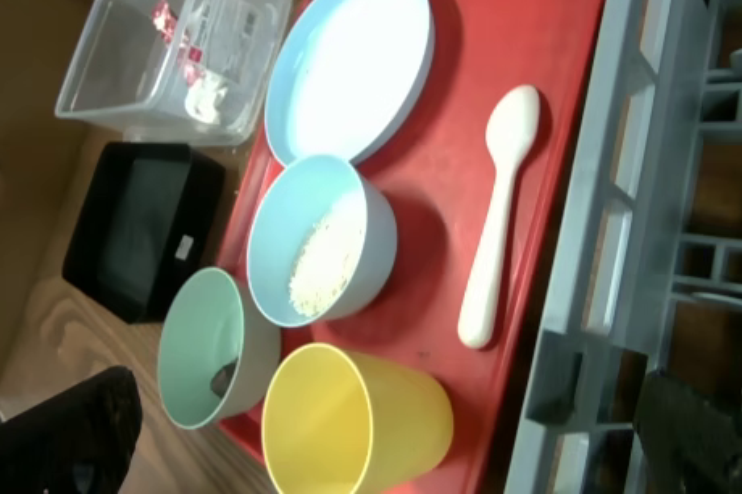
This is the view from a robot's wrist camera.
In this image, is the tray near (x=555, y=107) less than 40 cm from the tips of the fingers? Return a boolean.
true

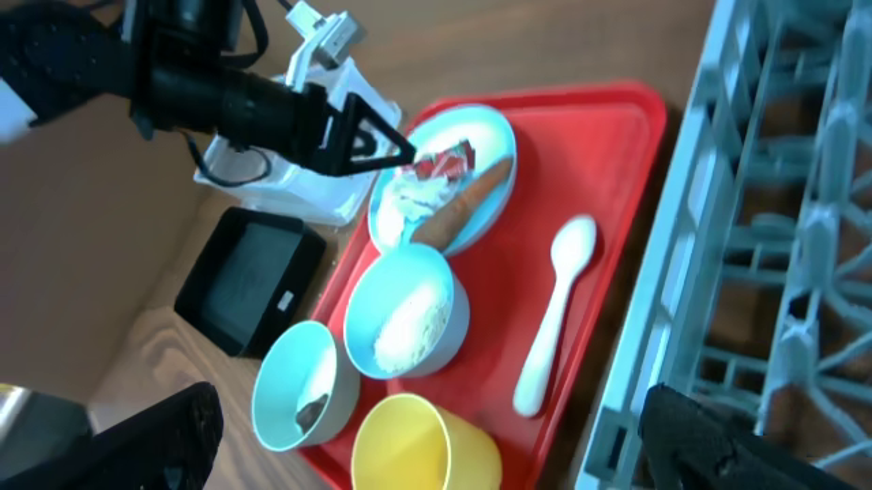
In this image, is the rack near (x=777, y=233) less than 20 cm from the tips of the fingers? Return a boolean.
false

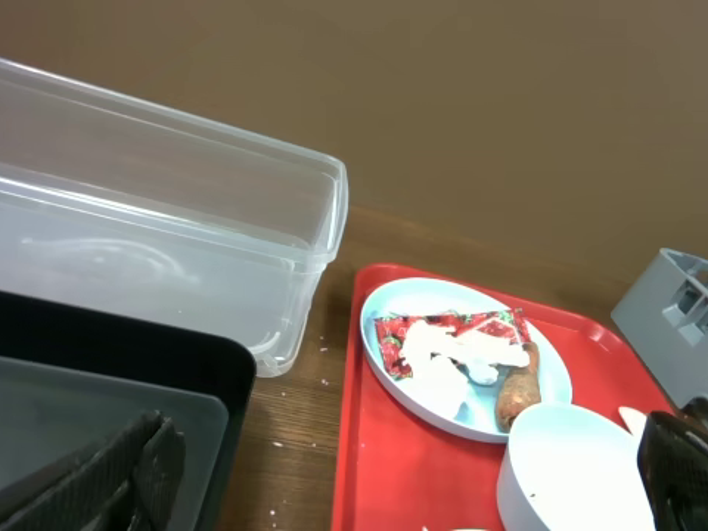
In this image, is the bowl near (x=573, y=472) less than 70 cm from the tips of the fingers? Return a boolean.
true

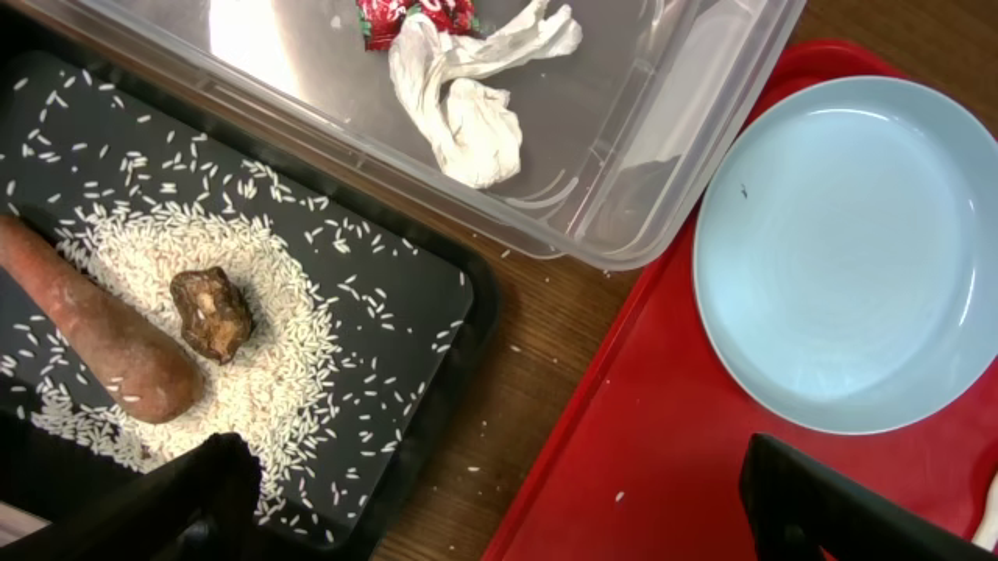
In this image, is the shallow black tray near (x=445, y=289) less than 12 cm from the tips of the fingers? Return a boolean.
false

